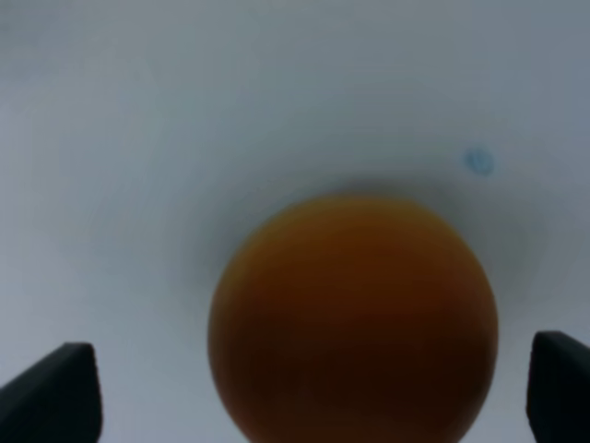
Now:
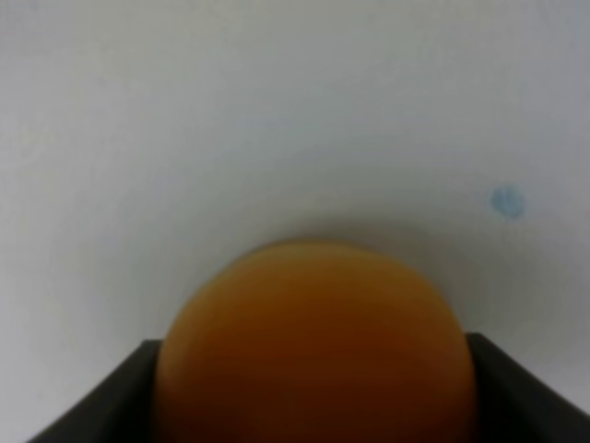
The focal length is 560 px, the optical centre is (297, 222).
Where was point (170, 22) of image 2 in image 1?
[183, 23]
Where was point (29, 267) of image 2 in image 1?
[72, 235]
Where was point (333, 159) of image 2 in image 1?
[325, 133]
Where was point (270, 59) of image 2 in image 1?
[268, 50]
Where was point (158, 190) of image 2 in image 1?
[178, 165]
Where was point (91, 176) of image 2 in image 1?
[122, 156]
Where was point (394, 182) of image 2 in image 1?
[378, 151]
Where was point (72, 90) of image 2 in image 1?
[104, 84]
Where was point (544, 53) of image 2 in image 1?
[502, 34]
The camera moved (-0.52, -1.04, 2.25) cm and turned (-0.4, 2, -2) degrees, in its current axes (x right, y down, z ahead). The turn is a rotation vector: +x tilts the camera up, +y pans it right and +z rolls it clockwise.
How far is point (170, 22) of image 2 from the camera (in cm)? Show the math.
In image 1: (183, 23)
Lens distortion: small
With the camera's turn undone = (183, 23) rotated by (0.4, -2, 2) degrees = (169, 13)
Disparity in y = 13 - 22 = -9 px, too small to triangulate
Depth ≈ 12.4 cm
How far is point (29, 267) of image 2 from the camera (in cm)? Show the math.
In image 1: (72, 235)
Lens distortion: small
With the camera's turn undone = (72, 235) rotated by (0.4, -2, 2) degrees = (49, 223)
Disparity in y = 223 - 267 = -44 px
Pixels from centre = 223 - 222 = 1 px
Depth = (focal length × move down - pixels from centre × move ahead) / disparity = (560 × (-1.04) - 1 × 2.25) / (-44) = (-582.4 - 2.25) / (-44) = -584.65 / (-44) = 13.3 cm
